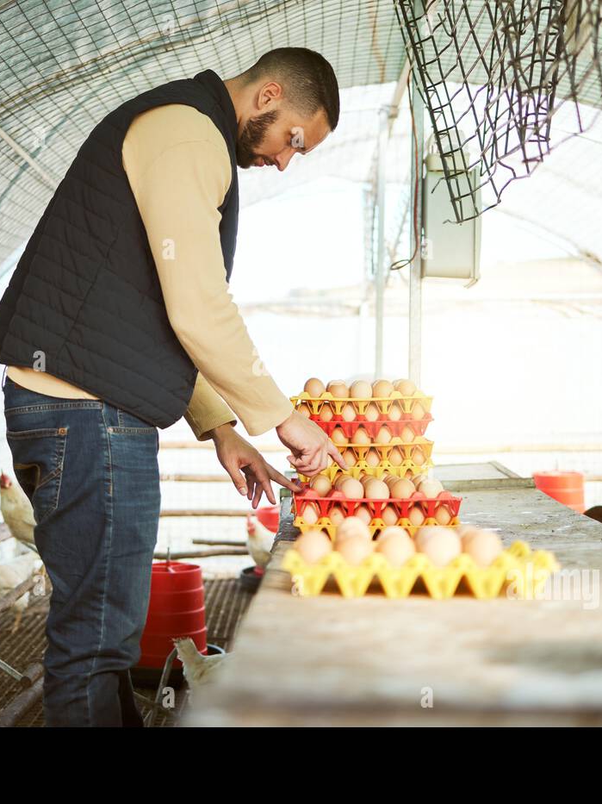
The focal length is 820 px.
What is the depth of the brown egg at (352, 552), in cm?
159.9
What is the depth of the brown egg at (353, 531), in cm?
178.3
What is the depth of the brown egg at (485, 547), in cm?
161.8
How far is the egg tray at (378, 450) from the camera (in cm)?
281.8
